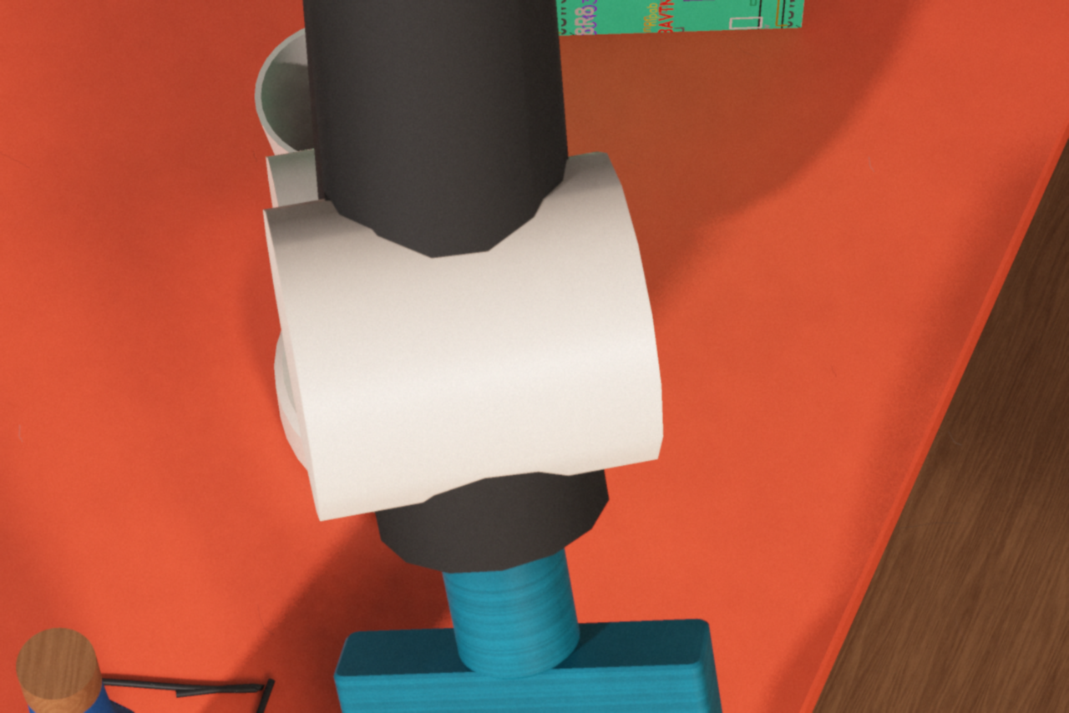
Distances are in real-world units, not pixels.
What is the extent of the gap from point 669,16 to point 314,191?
0.322m

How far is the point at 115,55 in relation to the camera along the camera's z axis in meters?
1.593

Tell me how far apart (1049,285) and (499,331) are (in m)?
1.361

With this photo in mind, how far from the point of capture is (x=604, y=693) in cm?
109.3

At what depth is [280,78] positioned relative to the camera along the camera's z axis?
4.918 ft

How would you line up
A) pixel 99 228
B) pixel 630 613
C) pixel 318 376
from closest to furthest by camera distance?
pixel 318 376, pixel 630 613, pixel 99 228

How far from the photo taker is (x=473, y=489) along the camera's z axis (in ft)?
3.363

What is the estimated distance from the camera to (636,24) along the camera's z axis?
1592 mm

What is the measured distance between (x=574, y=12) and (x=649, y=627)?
21.64 inches

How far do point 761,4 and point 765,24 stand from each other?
0.017 meters

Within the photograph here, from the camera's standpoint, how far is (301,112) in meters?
1.526

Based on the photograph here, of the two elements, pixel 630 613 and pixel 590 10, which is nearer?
pixel 630 613

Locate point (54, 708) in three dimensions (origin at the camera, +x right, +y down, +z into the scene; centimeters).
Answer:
(-17.9, 13.1, 114.7)

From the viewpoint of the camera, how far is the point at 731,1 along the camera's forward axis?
5.178ft

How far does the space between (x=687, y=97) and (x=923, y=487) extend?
2.272 feet

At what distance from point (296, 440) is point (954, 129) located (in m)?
0.379

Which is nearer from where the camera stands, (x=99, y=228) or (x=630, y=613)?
(x=630, y=613)

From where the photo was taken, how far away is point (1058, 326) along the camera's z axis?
7.455ft

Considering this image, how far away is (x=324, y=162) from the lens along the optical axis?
102.2 centimetres

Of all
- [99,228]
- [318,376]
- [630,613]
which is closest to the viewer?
[318,376]

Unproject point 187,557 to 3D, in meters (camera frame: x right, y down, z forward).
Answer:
(-0.162, 0.094, 1.435)

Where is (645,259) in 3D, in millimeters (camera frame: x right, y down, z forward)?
(55, -48, 1523)
